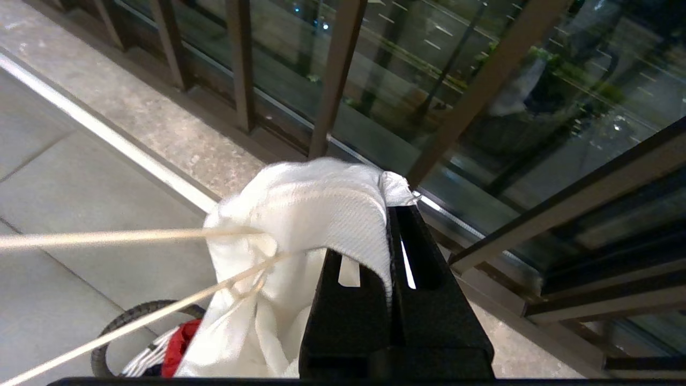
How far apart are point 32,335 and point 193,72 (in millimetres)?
576

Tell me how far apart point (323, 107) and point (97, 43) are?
487mm

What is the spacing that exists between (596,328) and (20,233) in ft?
3.511

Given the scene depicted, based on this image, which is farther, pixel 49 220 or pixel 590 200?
pixel 49 220

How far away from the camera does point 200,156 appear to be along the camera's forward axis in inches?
23.13

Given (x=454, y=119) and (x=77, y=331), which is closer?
(x=454, y=119)

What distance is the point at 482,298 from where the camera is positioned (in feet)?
1.695

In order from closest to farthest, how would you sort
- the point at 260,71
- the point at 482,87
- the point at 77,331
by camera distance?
the point at 482,87
the point at 260,71
the point at 77,331

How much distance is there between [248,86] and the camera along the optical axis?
459 mm

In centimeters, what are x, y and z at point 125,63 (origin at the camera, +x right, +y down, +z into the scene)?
(-38.5, -22.8, 60.6)

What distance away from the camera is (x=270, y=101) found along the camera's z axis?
1.661 ft

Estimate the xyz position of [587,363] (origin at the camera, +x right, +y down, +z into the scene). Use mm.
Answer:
(347, 242, 487)

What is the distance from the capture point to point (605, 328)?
520mm

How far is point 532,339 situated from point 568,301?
0.129m

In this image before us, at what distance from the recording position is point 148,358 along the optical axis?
38.7 cm

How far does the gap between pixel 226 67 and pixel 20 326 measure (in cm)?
62.9

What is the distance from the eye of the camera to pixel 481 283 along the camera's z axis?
20.19 inches

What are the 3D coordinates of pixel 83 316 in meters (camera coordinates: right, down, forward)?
(-0.504, 0.240, 0.666)

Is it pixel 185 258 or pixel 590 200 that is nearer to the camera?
pixel 590 200

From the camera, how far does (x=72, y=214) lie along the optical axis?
2.414 ft

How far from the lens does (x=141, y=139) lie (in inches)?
23.19

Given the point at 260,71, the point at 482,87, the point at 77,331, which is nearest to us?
the point at 482,87

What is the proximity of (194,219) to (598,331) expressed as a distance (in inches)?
31.36
